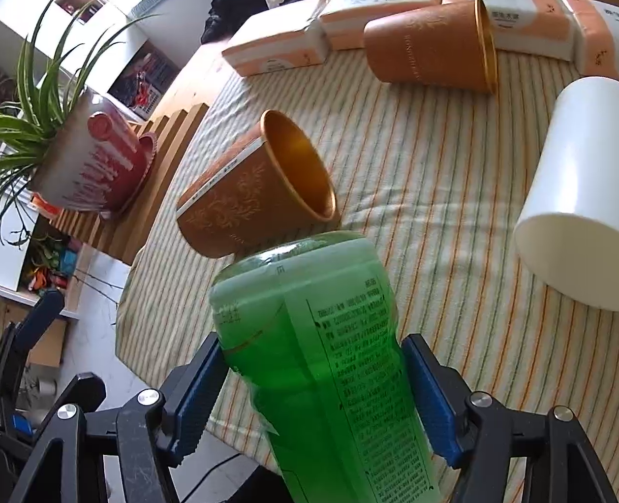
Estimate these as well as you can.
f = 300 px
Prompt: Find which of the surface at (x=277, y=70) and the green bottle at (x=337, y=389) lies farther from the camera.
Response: Of the surface at (x=277, y=70) and the green bottle at (x=337, y=389), the one sitting further away is the surface at (x=277, y=70).

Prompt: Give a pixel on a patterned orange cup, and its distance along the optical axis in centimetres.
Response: (x=253, y=192), 15 centimeters

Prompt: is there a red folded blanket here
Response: no

